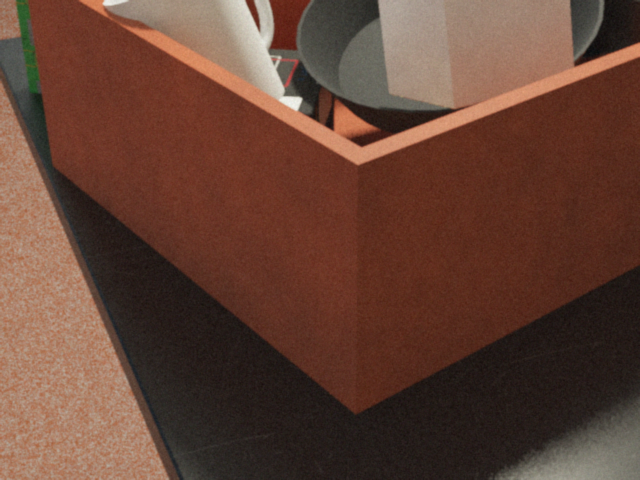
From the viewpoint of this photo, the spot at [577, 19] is 91.6 centimetres away.
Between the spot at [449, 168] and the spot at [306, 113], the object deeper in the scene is the spot at [306, 113].
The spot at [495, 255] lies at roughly 71.5 centimetres from the camera.
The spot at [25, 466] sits 163.3 centimetres from the camera.
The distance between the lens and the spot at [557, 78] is 69.3 centimetres.
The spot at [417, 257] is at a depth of 66.8 centimetres.
